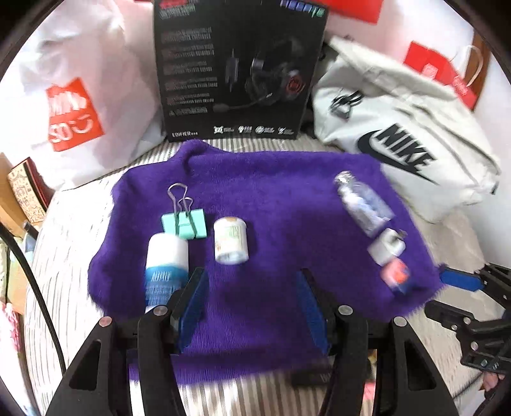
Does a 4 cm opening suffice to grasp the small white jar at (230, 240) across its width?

yes

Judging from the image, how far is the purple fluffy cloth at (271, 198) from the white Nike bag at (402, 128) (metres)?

about 0.216 m

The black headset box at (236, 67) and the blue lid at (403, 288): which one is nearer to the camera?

the blue lid

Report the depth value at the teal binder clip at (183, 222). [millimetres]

about 176 mm

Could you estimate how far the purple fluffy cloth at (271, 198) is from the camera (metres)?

about 0.219 m

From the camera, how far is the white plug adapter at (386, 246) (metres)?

about 0.167 m

